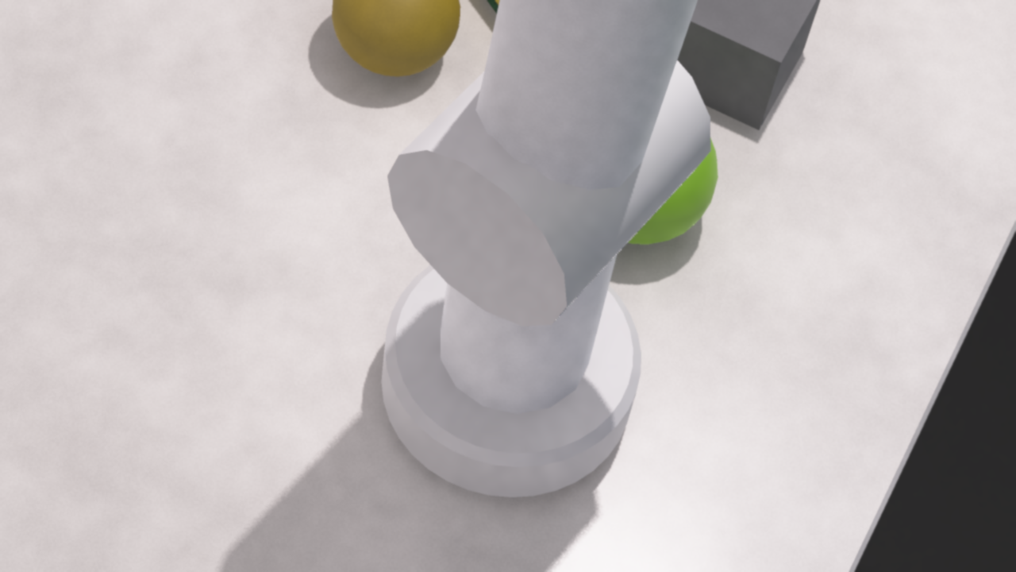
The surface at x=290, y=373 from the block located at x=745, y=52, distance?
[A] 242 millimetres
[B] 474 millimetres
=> [A]
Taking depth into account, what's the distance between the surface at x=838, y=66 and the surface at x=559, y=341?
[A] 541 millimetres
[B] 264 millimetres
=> [B]
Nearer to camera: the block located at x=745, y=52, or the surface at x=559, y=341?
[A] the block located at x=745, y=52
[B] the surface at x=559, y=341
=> [B]
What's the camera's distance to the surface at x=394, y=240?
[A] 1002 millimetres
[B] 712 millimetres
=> [A]
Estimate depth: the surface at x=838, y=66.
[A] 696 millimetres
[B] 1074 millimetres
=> [B]
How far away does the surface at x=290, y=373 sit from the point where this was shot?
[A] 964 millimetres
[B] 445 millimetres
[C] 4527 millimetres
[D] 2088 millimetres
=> [A]
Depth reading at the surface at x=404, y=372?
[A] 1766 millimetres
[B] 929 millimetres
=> [B]
